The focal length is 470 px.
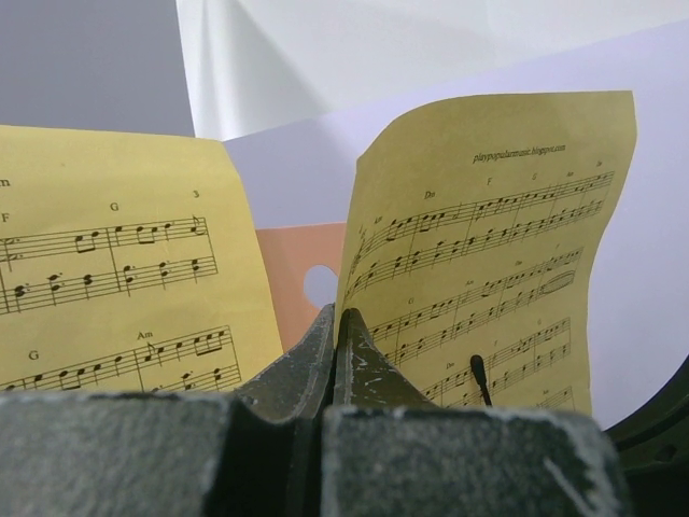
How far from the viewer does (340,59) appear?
2.504ft

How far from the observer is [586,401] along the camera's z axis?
0.27m

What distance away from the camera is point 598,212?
0.23 metres

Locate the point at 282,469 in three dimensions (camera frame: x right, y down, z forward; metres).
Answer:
(-0.006, 0.022, 0.049)

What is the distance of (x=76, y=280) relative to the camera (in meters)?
0.16

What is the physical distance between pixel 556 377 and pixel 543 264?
72 millimetres

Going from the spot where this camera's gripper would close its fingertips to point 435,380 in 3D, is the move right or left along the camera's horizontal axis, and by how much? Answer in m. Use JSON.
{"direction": "right", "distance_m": 0.039}

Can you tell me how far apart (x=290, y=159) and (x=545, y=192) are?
0.58 meters

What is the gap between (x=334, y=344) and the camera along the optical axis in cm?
11.0

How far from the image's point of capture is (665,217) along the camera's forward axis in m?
0.53

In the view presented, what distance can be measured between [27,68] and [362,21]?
0.48 m

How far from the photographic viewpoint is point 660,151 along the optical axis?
54.5cm

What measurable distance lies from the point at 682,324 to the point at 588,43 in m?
0.39

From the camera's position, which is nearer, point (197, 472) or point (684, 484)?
point (197, 472)

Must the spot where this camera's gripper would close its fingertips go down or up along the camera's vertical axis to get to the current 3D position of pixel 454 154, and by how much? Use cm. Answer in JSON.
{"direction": "up", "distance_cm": 5.3}

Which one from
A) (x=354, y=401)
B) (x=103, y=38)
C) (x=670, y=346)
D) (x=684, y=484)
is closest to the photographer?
(x=354, y=401)

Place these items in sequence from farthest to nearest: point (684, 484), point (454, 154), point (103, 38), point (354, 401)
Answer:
point (103, 38)
point (684, 484)
point (454, 154)
point (354, 401)

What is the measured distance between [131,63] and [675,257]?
2.422 ft

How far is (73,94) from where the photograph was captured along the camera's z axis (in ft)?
1.83

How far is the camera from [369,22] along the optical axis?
74.6 centimetres

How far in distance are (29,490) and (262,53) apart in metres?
0.88

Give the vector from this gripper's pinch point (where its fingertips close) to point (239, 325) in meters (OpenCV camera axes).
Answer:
(-0.043, 0.009, 0.043)

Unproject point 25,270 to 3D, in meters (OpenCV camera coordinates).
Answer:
(-0.102, 0.004, 0.151)

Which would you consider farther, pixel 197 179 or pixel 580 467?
pixel 197 179

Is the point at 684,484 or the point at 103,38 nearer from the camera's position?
the point at 684,484

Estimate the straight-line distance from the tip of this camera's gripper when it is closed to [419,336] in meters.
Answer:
0.05

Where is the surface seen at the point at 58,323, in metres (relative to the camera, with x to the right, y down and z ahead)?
(-0.093, 0.021, 0.153)
